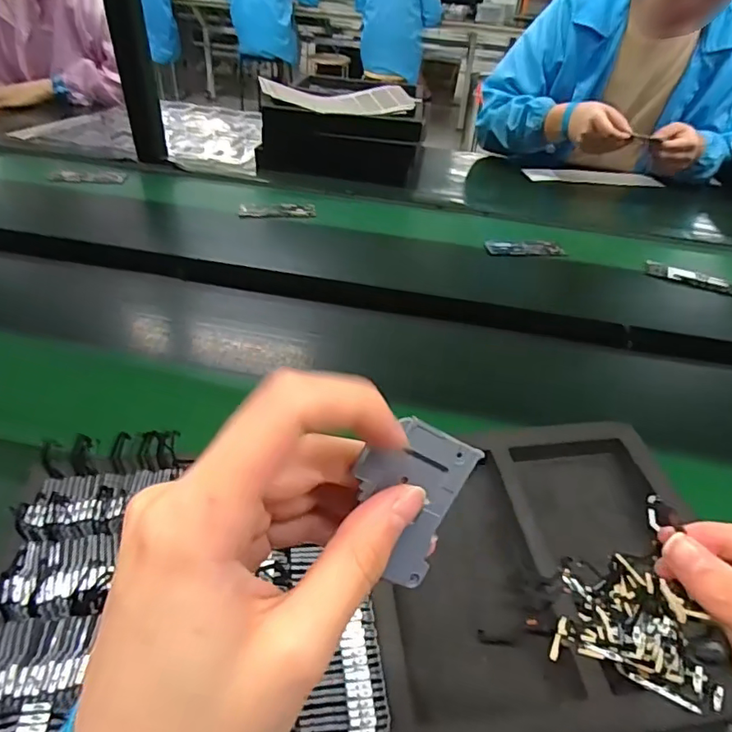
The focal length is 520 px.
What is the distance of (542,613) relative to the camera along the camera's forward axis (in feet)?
1.157

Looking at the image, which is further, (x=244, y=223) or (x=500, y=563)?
(x=244, y=223)

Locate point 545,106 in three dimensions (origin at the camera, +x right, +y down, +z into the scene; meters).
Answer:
(0.339, -0.493, 0.995)

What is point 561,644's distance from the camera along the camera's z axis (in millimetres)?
323

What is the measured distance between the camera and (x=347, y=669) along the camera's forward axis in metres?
0.293

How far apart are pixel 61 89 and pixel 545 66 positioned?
105.2cm

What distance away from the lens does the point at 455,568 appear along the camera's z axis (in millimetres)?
381

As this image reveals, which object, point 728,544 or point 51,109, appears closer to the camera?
point 728,544

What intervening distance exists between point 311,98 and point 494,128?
380 mm

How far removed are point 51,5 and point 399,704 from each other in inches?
56.25

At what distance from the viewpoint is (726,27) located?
0.964m

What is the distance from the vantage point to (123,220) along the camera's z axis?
1380 millimetres

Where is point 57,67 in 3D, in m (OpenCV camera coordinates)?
(-0.691, -0.668, 1.176)

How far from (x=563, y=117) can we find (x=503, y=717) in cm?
98.1

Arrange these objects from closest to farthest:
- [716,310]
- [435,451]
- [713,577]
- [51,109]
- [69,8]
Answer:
[435,451], [713,577], [716,310], [69,8], [51,109]

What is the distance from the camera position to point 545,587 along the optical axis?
13.80 inches

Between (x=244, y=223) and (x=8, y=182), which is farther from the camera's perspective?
(x=8, y=182)

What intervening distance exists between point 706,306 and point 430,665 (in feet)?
2.821

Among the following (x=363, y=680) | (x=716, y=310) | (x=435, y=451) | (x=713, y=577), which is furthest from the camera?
(x=716, y=310)

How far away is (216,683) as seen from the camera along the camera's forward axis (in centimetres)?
11.4

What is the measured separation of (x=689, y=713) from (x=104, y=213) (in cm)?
153.1

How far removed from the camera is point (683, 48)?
971mm

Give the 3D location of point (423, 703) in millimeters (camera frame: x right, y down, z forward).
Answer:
(33, 195, 303)
